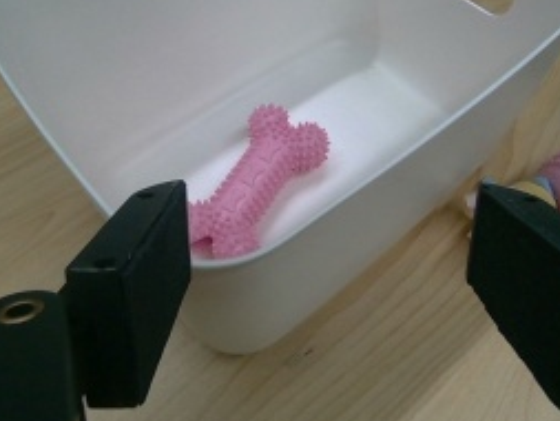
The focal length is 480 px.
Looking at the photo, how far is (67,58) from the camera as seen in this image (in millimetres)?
251

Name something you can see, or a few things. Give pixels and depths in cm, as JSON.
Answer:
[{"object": "white tub", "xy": [89, 45], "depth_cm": 25.6}, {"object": "pink bone", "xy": [257, 180], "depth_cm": 29.4}]

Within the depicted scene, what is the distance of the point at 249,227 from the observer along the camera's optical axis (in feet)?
0.94

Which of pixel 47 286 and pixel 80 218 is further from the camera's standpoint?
pixel 80 218

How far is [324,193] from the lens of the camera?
32.4cm

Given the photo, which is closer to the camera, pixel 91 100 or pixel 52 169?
pixel 91 100

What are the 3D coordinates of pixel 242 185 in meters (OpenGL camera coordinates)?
(-0.023, 0.016, -0.292)

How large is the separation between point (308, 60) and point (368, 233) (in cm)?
20.2

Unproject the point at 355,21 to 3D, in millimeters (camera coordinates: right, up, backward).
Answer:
(59, 148, -367)

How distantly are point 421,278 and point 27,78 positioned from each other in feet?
0.81

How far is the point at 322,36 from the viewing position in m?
0.37

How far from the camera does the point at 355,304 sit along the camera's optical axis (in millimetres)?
292

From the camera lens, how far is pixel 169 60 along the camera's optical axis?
0.30m

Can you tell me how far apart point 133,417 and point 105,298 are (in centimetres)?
22.2

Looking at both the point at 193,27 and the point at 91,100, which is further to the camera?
the point at 193,27

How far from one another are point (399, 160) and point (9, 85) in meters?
0.14

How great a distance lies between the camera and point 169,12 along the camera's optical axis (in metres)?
0.28

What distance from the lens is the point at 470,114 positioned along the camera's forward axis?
18.9cm
